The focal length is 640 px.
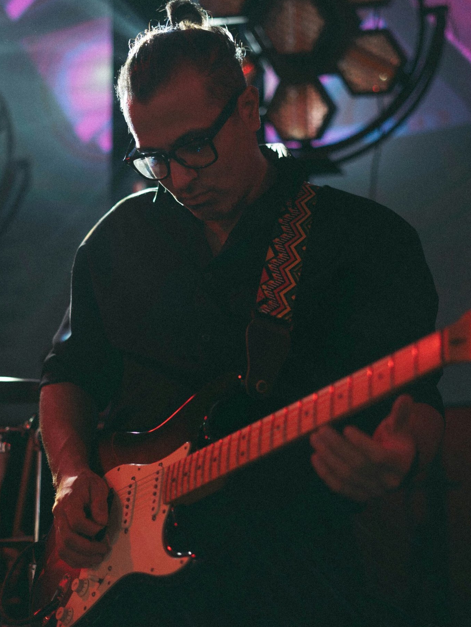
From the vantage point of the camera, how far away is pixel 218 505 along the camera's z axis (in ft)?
3.81

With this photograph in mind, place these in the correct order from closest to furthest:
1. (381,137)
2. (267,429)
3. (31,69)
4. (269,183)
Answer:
(267,429), (269,183), (381,137), (31,69)

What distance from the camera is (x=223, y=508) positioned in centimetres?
116

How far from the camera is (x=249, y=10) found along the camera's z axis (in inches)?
92.1

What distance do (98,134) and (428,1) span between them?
6.21ft

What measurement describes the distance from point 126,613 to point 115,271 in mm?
758

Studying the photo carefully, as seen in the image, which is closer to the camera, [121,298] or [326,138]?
[121,298]

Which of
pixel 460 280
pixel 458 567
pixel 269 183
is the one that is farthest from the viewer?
pixel 460 280

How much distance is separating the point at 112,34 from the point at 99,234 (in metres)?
1.23

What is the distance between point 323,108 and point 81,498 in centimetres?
165

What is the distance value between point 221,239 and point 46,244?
2.43 meters

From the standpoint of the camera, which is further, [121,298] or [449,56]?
[449,56]

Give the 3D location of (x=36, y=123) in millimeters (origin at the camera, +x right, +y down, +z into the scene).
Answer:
(-1168, -1119, 3803)

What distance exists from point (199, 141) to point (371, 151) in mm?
1922

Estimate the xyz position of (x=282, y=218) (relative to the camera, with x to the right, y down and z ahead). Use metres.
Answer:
(0.10, -0.21, 1.39)

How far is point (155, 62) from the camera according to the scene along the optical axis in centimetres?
135

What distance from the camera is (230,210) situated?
4.67 ft

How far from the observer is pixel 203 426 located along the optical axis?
1144mm

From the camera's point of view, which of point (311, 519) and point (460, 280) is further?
point (460, 280)

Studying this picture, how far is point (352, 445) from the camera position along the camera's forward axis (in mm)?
888

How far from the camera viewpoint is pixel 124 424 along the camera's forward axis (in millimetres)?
1437

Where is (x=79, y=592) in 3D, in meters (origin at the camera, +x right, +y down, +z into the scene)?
(-0.30, 0.54, 1.24)

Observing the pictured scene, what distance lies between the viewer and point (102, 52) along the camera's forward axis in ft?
12.4
